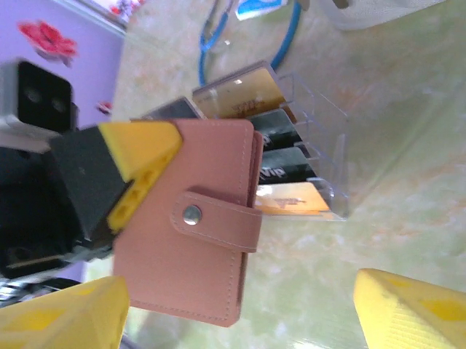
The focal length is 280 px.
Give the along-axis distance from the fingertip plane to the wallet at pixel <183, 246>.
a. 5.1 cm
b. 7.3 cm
a
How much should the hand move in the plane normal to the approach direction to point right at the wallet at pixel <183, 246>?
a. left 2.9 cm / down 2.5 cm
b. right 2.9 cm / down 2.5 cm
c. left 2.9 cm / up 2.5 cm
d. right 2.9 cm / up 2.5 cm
a
